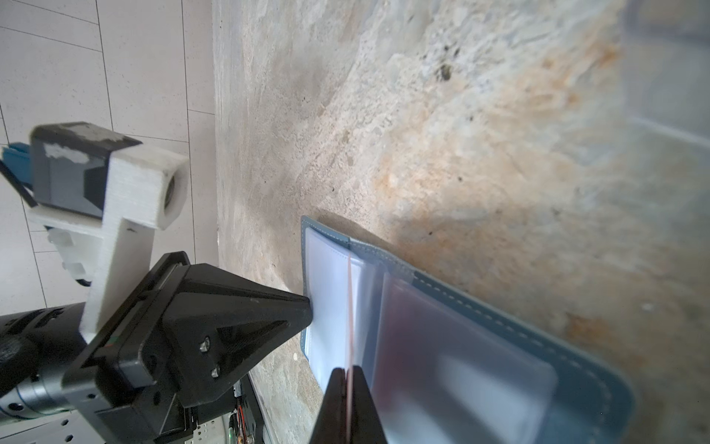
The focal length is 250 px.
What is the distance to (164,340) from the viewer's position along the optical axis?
124 millimetres

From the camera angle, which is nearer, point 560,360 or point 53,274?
point 560,360

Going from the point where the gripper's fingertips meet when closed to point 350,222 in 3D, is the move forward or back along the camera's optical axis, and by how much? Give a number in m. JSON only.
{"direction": "forward", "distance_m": 0.045}

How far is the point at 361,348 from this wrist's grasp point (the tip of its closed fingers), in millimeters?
29

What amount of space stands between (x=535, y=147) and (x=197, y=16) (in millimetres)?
659

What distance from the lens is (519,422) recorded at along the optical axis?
0.067 meters

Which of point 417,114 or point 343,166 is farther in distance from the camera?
point 343,166

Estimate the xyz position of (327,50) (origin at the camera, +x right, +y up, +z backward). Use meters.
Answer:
(-0.009, 0.105, -0.147)

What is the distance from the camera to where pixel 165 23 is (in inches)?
18.34

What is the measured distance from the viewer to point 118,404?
0.109 meters

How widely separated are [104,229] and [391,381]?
0.138 metres

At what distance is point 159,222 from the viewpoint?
0.114 meters

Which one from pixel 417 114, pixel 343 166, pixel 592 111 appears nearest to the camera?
pixel 592 111

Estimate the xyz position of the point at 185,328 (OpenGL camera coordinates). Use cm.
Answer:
(-8.0, -4.2, -12.7)

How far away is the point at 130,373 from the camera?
0.106 meters

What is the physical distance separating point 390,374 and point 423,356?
2.2 centimetres

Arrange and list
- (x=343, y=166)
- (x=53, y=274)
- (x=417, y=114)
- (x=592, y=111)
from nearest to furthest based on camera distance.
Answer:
1. (x=592, y=111)
2. (x=417, y=114)
3. (x=343, y=166)
4. (x=53, y=274)

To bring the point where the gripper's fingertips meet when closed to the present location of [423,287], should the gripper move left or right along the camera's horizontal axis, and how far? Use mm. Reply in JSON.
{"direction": "right", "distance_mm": 32}

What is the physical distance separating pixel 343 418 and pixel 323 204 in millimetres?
117

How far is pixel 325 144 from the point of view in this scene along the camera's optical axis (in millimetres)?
156

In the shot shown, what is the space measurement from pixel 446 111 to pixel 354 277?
7.6cm

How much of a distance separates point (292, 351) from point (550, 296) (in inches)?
7.99

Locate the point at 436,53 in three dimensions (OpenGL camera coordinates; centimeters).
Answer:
(3.4, 6.3, -8.9)

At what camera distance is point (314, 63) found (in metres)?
0.161

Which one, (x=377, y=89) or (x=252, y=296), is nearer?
(x=377, y=89)

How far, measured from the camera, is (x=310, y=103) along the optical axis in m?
0.169

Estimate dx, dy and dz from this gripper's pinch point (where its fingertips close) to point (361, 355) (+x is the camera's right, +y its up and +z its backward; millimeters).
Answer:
(10, -2, -28)
